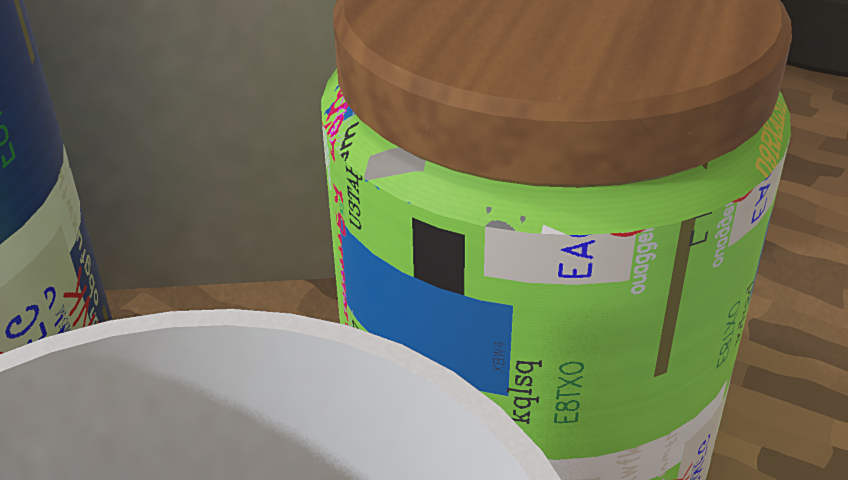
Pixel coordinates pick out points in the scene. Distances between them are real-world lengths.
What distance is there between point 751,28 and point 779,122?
0.019 m

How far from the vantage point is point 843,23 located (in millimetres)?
375

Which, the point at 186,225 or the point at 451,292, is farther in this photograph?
the point at 186,225

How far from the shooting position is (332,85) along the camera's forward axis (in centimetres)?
18.7

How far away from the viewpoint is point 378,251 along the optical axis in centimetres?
17.2

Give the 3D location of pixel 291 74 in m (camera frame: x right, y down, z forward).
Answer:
(-0.034, -0.043, 0.254)

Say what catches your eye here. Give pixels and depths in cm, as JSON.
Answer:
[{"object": "jar", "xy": [562, 207], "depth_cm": 15.2}]

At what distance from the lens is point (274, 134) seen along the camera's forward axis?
0.264 m

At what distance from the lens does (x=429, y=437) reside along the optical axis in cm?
12.0

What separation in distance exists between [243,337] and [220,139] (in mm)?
149

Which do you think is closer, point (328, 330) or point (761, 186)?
point (328, 330)

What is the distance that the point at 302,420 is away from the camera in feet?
0.431

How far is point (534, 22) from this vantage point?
16.5 cm

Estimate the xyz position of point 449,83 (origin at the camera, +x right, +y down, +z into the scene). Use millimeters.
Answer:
(4, -24, 149)

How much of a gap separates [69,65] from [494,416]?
181 millimetres

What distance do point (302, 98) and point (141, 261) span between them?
0.072 m

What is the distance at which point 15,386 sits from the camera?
0.119 metres

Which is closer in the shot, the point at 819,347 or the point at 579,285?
the point at 579,285
